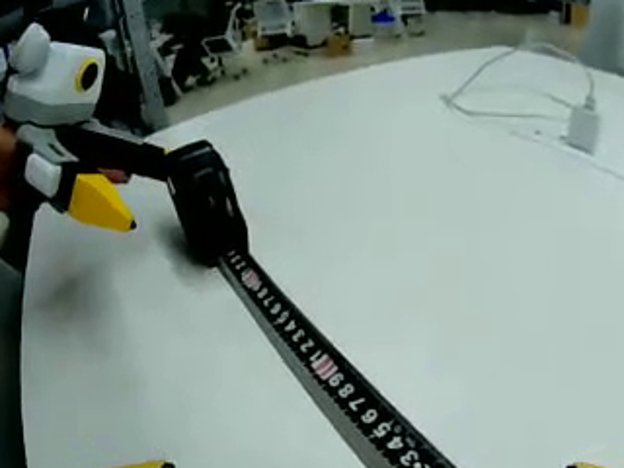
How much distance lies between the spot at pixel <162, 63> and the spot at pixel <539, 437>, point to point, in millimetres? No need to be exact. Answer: 3963 mm.
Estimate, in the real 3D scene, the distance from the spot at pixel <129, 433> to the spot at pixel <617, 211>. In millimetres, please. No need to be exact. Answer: 427 mm.
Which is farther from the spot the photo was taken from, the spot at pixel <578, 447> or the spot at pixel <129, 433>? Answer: The spot at pixel <129, 433>.
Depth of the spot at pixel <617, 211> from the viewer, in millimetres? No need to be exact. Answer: 308 mm.
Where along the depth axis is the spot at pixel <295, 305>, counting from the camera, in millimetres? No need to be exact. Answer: 256 mm.
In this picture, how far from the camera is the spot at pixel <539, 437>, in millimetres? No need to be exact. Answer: 165 mm.
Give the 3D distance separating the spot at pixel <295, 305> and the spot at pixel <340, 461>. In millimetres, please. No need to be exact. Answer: 104 mm.
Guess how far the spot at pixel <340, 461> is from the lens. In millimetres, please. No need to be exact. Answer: 178 mm.
